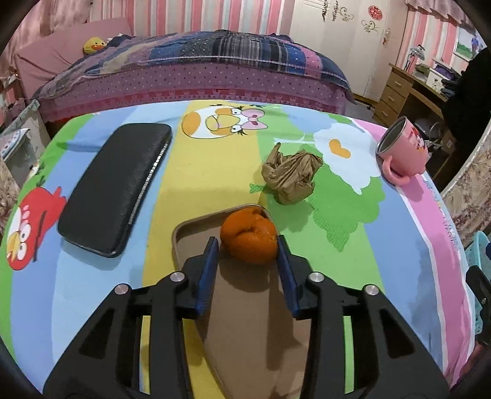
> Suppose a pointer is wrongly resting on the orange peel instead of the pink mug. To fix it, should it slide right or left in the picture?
right
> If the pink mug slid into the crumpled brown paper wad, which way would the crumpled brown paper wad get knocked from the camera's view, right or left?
left
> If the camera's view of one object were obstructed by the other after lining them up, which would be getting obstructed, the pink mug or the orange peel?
the pink mug
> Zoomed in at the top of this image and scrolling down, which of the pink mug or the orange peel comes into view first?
the pink mug
